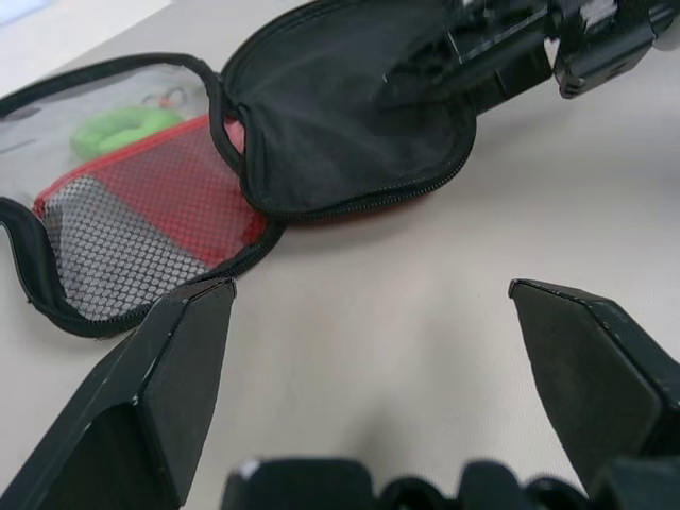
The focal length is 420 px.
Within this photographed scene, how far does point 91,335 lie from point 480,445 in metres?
0.156

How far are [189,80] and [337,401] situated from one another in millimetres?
273

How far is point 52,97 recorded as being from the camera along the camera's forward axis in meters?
0.334

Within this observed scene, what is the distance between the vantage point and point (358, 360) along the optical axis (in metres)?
0.155

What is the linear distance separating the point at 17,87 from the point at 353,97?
0.318 metres

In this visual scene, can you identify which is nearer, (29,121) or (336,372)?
(336,372)

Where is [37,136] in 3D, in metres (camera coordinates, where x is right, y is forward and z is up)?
(-0.218, 0.300, 0.087)

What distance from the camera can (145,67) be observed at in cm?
34.2

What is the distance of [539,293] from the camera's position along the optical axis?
0.092 metres

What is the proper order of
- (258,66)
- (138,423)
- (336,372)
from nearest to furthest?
(138,423), (336,372), (258,66)

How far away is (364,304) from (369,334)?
0.045 feet

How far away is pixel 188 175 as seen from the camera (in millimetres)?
229

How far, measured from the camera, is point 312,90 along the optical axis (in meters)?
0.252

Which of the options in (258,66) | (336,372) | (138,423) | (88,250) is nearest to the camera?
(138,423)

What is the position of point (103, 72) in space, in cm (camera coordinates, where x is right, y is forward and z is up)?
(-19.3, 33.9, 15.0)

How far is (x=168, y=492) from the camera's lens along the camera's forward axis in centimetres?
6.6

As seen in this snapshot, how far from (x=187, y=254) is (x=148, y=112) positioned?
0.145 m

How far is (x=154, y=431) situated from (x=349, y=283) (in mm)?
123

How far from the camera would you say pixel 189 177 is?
22.9cm

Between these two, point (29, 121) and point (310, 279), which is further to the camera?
point (29, 121)

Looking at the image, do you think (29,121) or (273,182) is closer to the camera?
(273,182)

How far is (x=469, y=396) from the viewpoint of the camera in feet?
0.458

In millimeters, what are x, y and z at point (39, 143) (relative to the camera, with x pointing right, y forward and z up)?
(-212, 293, 80)
